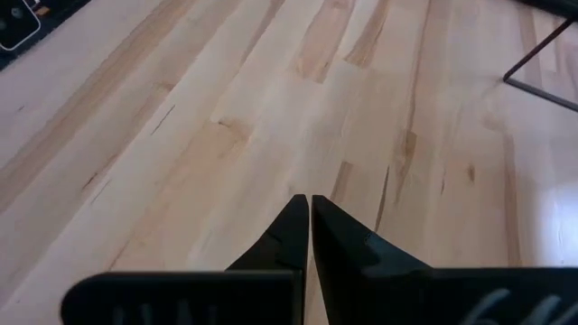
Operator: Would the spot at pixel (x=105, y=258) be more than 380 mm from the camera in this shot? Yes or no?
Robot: No
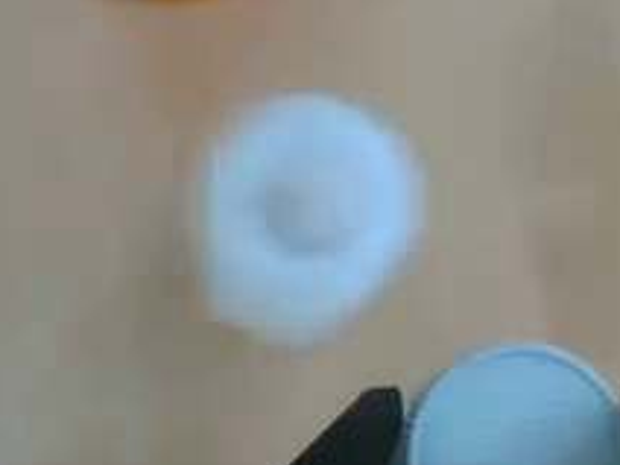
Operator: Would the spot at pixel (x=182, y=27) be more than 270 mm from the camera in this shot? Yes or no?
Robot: No
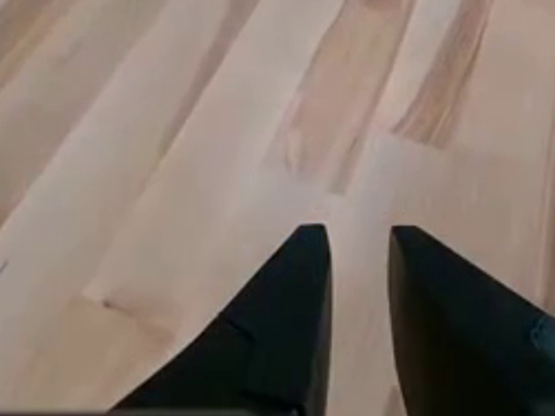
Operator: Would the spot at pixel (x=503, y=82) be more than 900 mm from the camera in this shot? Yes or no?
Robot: No
